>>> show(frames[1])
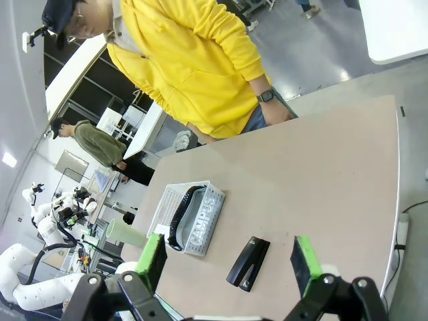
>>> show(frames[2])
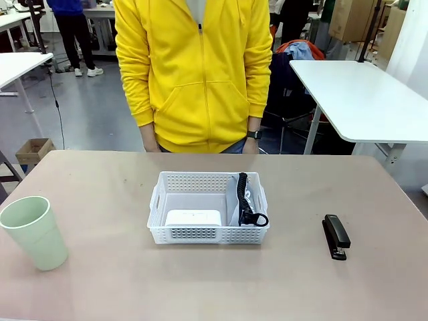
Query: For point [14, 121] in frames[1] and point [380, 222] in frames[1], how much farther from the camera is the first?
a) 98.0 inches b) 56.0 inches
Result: a
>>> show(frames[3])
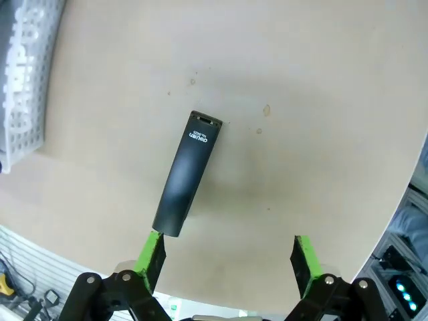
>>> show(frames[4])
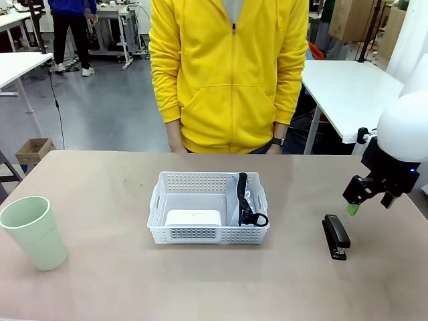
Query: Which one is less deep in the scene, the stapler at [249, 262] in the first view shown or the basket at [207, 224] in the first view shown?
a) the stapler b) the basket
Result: a
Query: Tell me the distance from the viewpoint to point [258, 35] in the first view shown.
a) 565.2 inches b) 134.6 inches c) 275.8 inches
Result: b
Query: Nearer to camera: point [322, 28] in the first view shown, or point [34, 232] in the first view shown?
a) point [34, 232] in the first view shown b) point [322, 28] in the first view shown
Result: b
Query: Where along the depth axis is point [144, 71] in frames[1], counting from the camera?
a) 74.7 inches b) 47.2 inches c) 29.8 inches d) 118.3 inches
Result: c
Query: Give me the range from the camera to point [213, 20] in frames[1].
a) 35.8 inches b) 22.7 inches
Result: b
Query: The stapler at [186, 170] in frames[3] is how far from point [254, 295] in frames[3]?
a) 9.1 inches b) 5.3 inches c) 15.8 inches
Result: a
